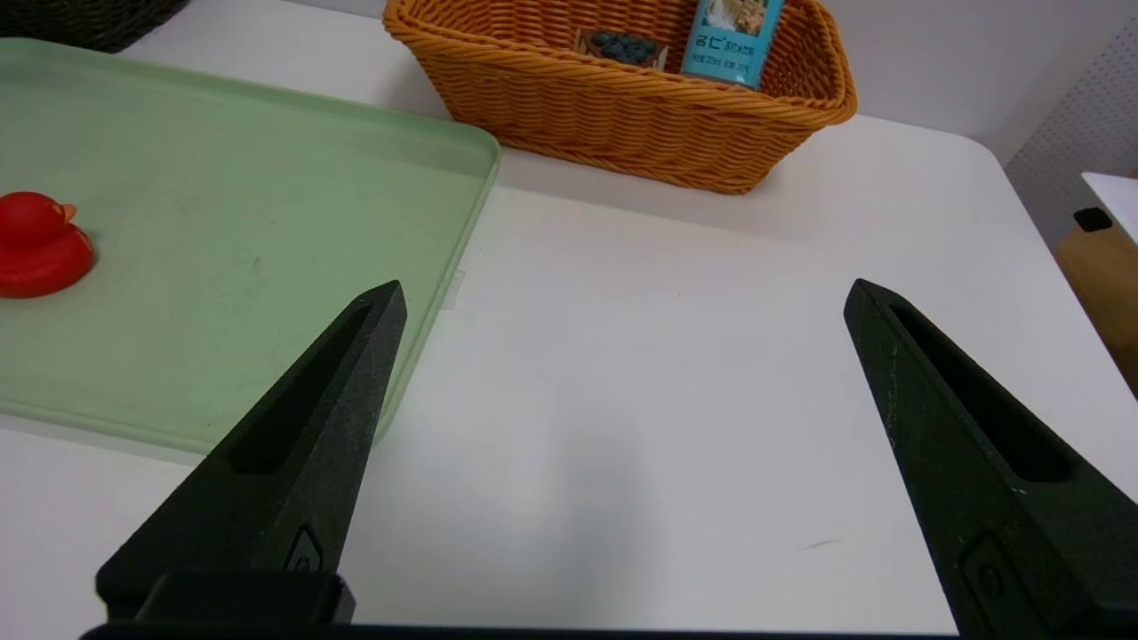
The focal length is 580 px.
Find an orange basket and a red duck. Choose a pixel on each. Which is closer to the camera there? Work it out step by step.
Orange basket: pixel (689, 132), depth ~ 36.1 cm
Red duck: pixel (45, 245), depth ~ 27.4 cm
Compare the depths: 27.4 < 36.1
Closer to the camera: red duck
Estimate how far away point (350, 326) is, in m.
0.106
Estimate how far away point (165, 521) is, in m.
0.069
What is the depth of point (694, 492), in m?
0.258
